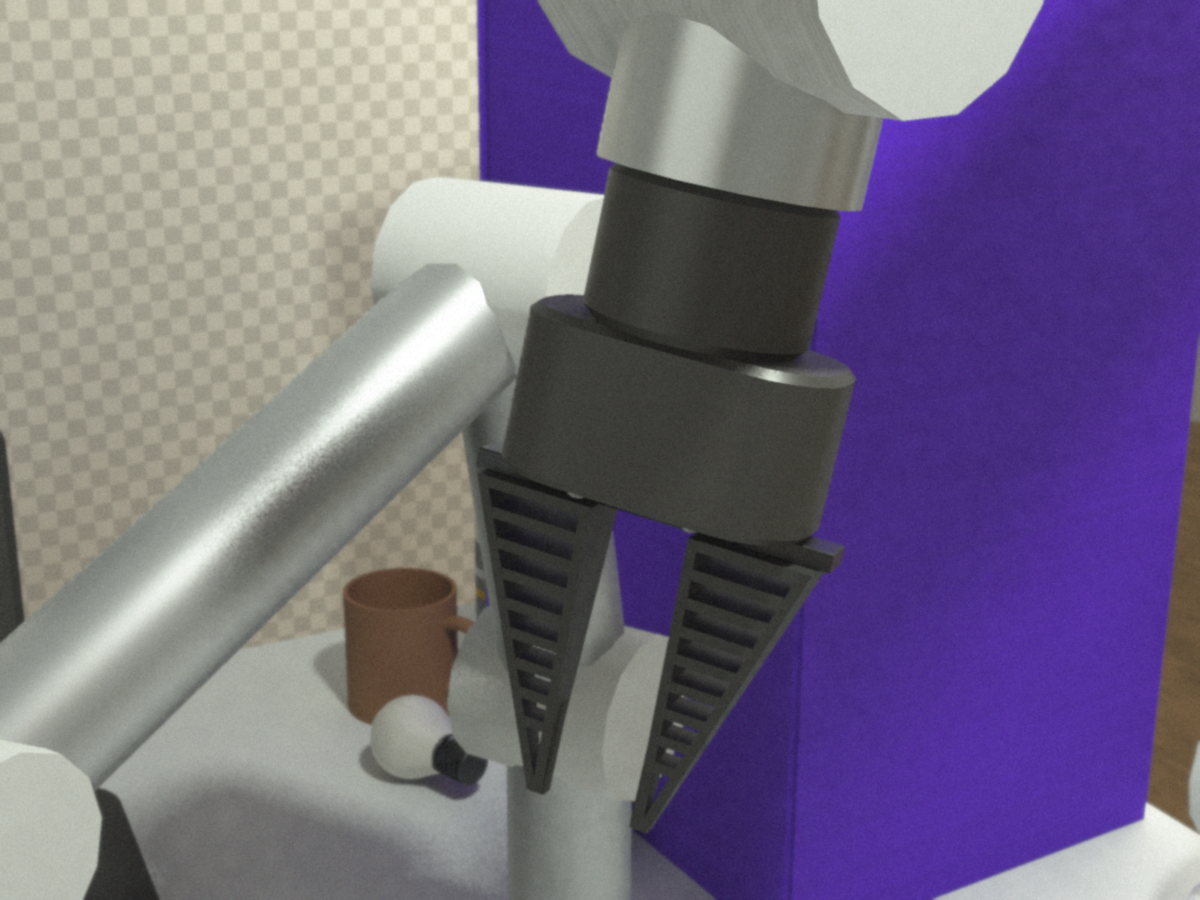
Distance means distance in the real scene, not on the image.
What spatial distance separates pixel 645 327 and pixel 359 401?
0.21m

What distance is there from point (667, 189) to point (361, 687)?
0.79 meters

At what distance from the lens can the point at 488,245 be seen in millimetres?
670

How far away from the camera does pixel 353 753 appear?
45.57 inches

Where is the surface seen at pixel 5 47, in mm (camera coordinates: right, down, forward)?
(-462, -313, 1370)

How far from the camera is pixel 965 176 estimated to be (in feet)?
2.83

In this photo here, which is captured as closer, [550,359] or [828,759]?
[550,359]

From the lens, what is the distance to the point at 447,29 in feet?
5.05

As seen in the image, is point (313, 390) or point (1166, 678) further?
point (1166, 678)

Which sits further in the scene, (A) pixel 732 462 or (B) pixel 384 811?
(B) pixel 384 811

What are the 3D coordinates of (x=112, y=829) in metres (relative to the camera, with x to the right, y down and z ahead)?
(-0.289, 0.225, 1.046)

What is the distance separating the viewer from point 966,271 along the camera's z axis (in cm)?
87.9

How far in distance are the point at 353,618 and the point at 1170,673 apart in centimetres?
207.0

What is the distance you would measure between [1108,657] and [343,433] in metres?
0.56

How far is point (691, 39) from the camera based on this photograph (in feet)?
1.44

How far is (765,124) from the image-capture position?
43.8 centimetres

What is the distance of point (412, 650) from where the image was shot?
1175 millimetres
